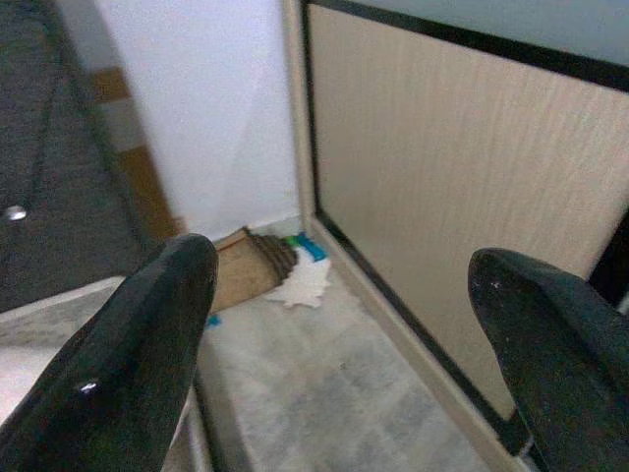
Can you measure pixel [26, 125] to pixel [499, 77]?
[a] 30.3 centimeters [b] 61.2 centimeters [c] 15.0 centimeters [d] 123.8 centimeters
[b] 61.2 centimeters

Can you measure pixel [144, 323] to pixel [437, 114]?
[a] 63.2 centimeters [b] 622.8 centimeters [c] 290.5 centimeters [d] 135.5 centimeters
[a] 63.2 centimeters

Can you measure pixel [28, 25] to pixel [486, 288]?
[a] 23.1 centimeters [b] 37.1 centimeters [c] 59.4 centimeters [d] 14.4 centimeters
[c] 59.4 centimeters

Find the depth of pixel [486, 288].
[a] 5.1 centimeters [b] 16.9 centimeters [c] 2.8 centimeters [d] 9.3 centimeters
[d] 9.3 centimeters

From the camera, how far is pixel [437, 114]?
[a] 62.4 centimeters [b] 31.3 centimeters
[a] 62.4 centimeters

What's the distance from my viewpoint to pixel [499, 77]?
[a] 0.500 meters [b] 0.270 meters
[a] 0.500 meters

